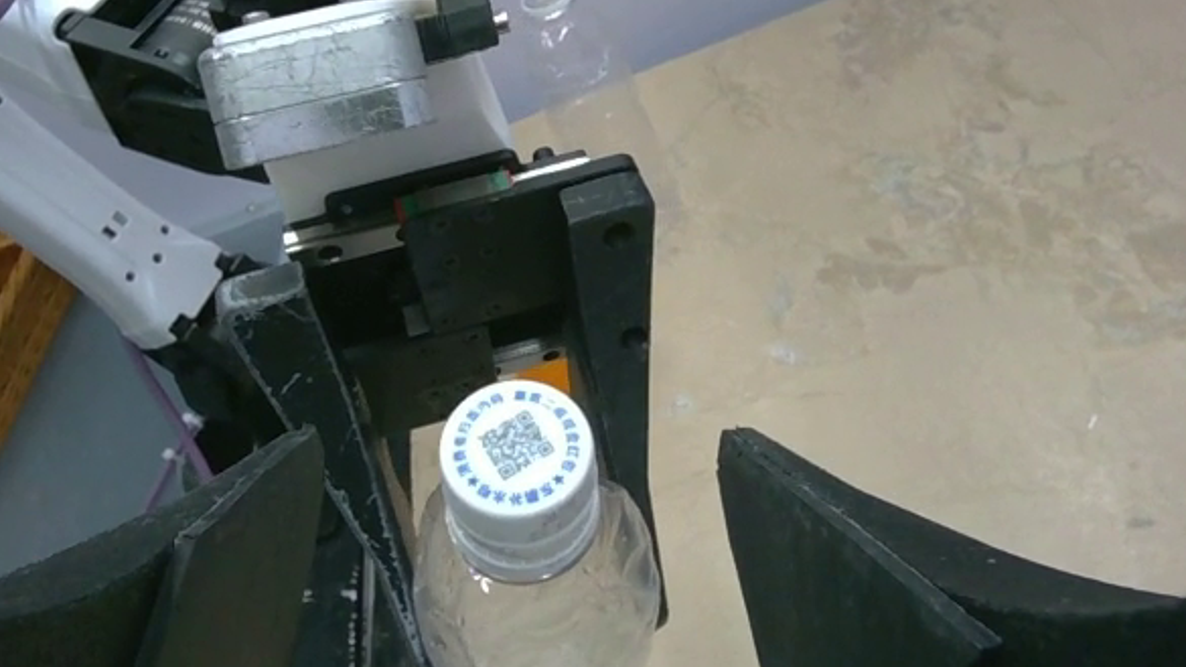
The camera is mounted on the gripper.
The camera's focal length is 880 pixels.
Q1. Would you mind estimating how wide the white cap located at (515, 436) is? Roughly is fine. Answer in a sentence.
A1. The real-world width of the white cap located at (515, 436) is close to 1 inch.

